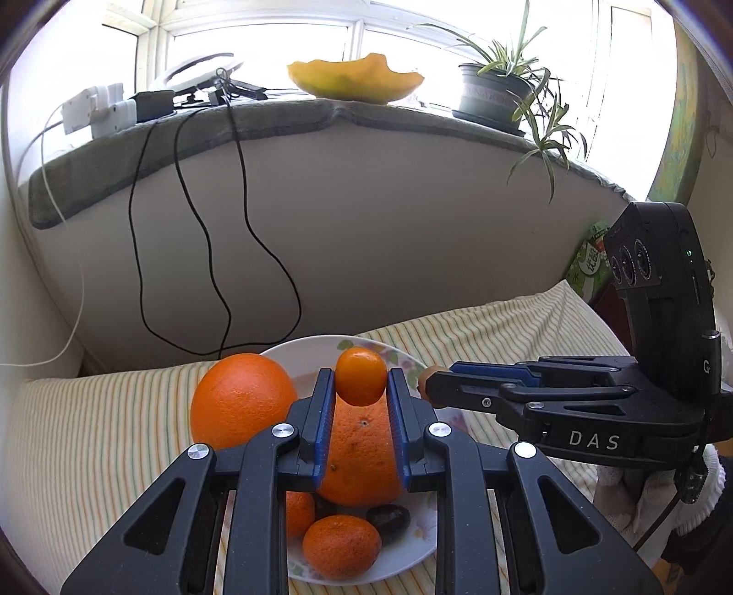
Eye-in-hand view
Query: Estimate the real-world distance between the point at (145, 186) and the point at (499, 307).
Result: 17 in.
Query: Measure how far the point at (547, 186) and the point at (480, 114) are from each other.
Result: 8 in.
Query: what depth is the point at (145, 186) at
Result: 9 in.
